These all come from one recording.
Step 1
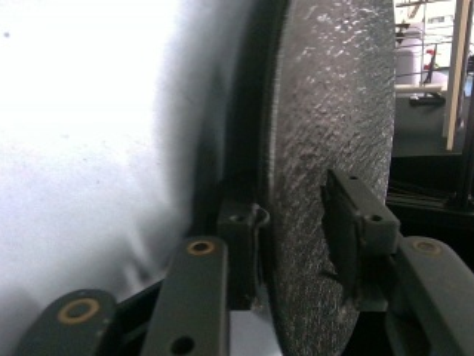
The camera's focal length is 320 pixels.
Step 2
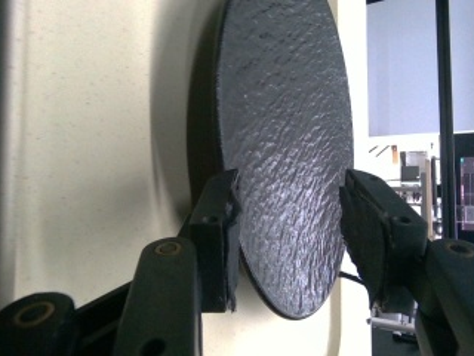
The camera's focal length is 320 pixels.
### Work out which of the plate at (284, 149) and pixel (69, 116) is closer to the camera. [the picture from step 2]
Pixel (69, 116)

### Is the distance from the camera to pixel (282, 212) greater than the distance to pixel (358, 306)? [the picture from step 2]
No

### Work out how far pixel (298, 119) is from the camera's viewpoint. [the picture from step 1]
10.5 cm

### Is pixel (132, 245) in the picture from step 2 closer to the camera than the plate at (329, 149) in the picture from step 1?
Yes

